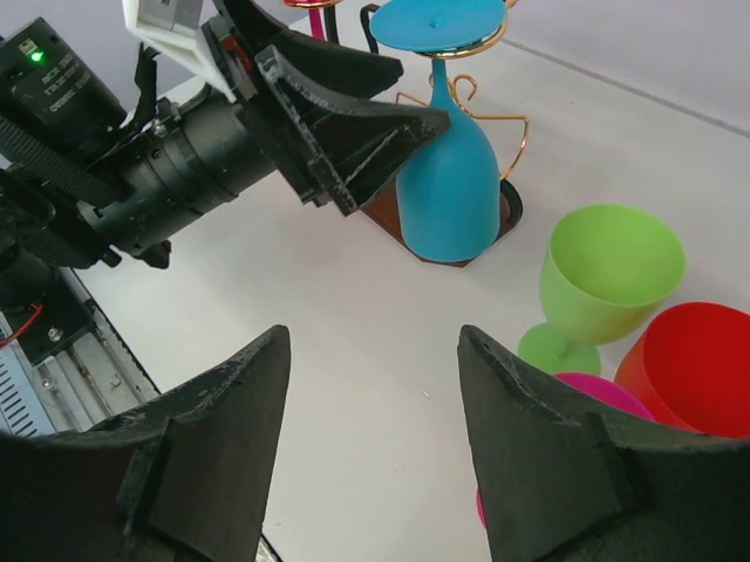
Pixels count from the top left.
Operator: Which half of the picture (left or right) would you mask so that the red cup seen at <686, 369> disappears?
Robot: Right
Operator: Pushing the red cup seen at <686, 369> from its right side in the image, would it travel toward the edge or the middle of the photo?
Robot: The middle
